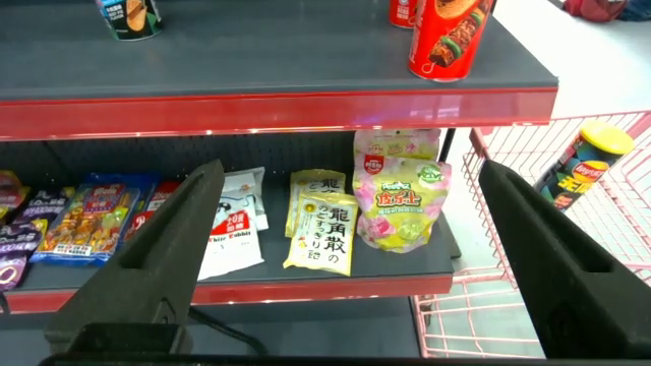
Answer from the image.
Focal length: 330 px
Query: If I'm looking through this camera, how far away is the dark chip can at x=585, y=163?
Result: 49.0 centimetres
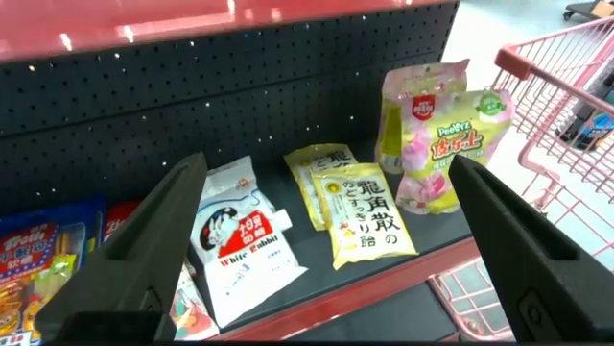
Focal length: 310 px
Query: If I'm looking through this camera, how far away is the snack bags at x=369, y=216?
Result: 50.6 centimetres
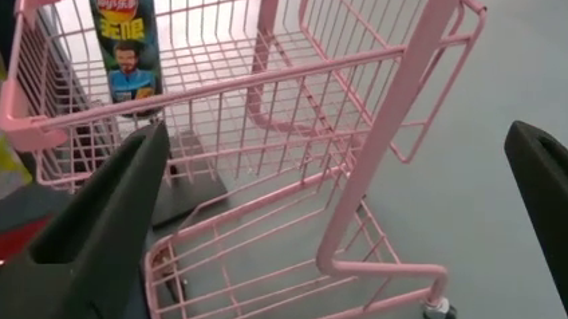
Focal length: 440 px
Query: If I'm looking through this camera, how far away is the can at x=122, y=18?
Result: 47.8 centimetres
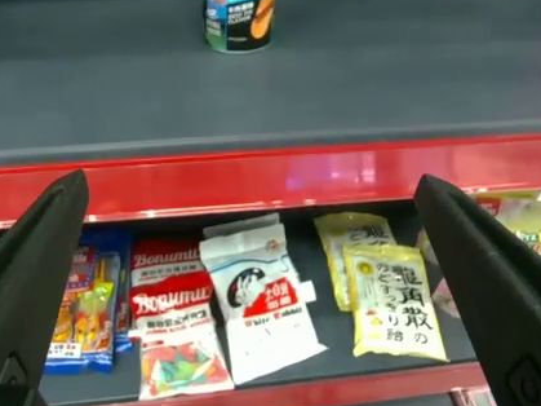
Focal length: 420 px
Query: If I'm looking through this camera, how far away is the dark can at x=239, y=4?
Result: 34.8 centimetres
